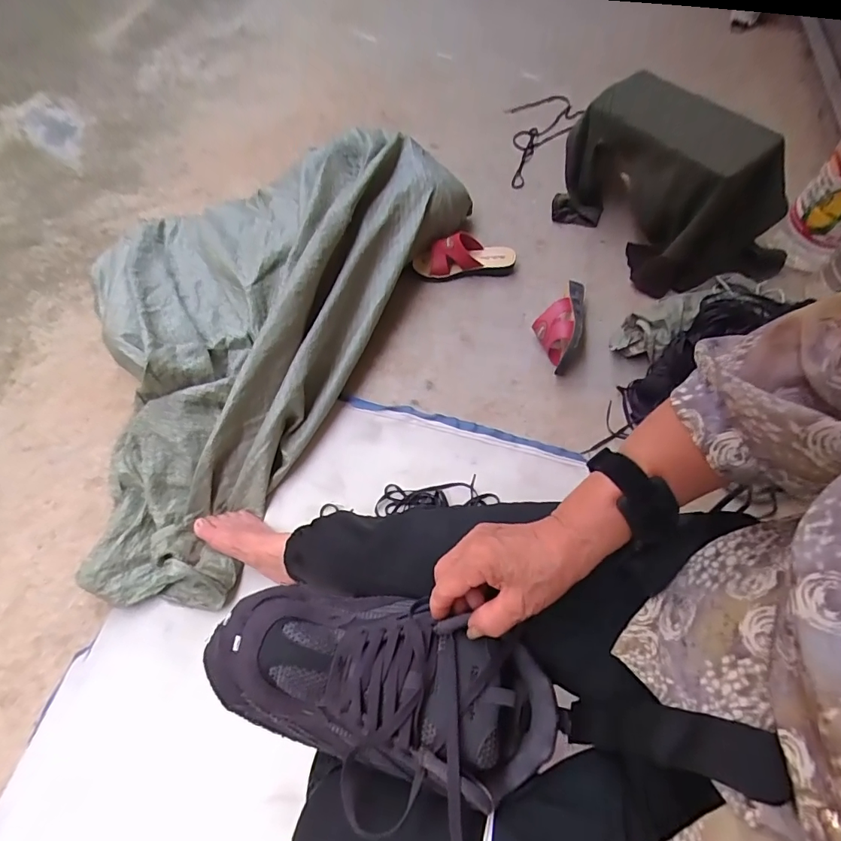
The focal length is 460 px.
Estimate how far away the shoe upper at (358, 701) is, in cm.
36.2
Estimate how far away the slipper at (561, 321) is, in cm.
94.9
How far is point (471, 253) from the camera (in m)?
1.028
